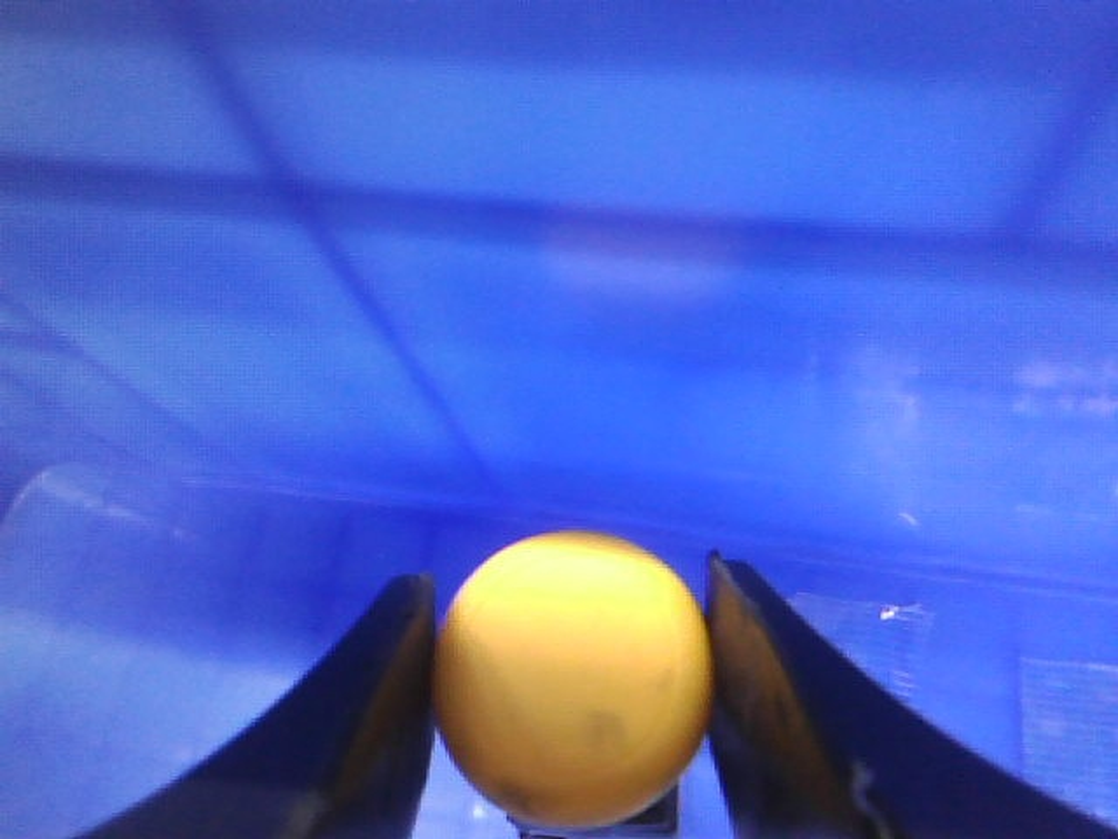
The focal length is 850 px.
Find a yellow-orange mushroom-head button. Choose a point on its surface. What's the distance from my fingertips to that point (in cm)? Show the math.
Where the fingertips would meet: at (570, 634), depth ≈ 11.7 cm
Yellow-orange mushroom-head button: at (572, 651), depth ≈ 9.6 cm
Forward = object depth − fingertip depth = 9.6 − 11.7 = -2.1 cm
Right of the fingertips ≈ 0.0 cm
Down from the fingertips ≈ -0.4 cm
Distance = √(forward² + right² + down²) = √((-2.1)² + 0.0² + (-0.4)²) = 2.1 cm
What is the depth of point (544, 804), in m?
0.09
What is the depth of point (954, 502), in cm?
13.7
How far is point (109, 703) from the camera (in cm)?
19.1
